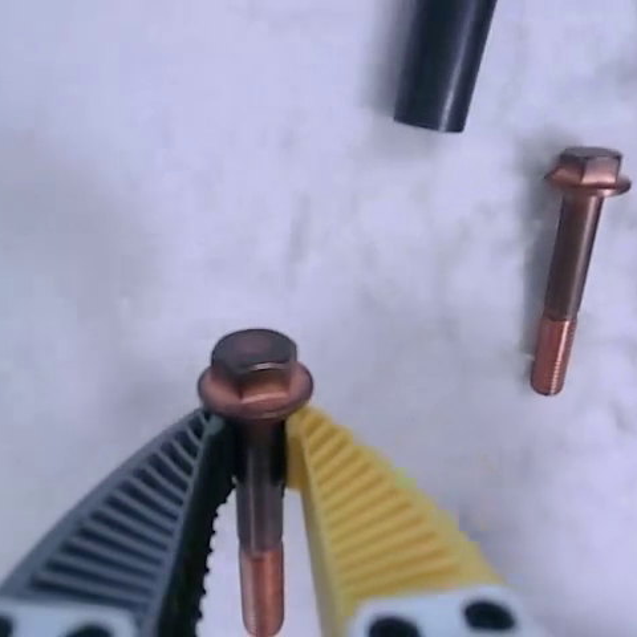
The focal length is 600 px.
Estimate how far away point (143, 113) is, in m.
0.16
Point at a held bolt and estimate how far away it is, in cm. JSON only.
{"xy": [251, 451], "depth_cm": 12.2}
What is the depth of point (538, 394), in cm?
19.1
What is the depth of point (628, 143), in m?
0.16
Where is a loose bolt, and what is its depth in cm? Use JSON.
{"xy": [575, 266], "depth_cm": 16.7}
